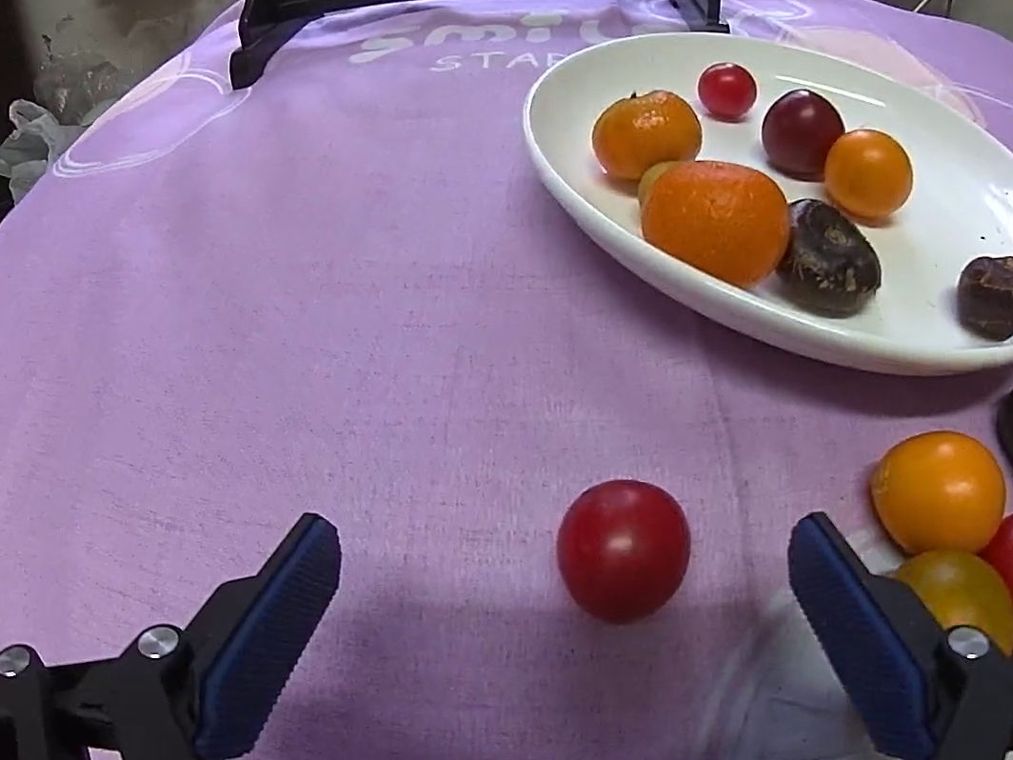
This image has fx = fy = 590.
> From this vantage point, how far off is the red cherry tomato at (726, 90)? Use a full sentence.
Judging by eye, the red cherry tomato at (726, 90) is 26.3 centimetres from the camera.
> How wide must the gripper open to fit around the dark red tomato at (621, 545)? Use a full sentence.
To fit around the dark red tomato at (621, 545), the fingers should spread 3.0 centimetres.
> How far from the camera would you say the white plate at (976, 201) is? Use a full sentence.
The estimated depth of the white plate at (976, 201) from the camera is 23.8 centimetres.
> Estimate the camera's range to the dark red tomato at (621, 545). Use a full sentence.
From the lens, the dark red tomato at (621, 545) is about 11.9 centimetres away.
> What distance separates the red cherry tomato at (726, 90) from the white plate at (976, 201)? Use a full sentence.
A string stretched from the red cherry tomato at (726, 90) to the white plate at (976, 201) would measure 14.3 centimetres.
